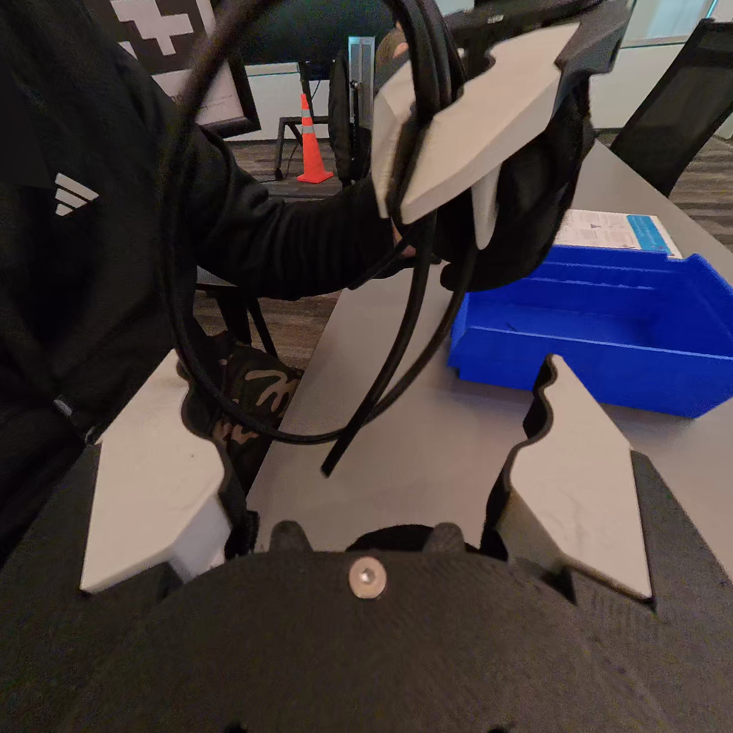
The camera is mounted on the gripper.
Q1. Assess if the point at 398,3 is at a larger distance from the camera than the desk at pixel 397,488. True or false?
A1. False.

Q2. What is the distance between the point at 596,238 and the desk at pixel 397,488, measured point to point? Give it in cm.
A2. 73.3 centimetres.

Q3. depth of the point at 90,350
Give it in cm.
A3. 25.4 centimetres.

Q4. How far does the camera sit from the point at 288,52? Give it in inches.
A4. 110.4 inches.

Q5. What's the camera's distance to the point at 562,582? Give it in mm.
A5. 55 millimetres.

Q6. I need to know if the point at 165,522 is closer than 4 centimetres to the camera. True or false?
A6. False.

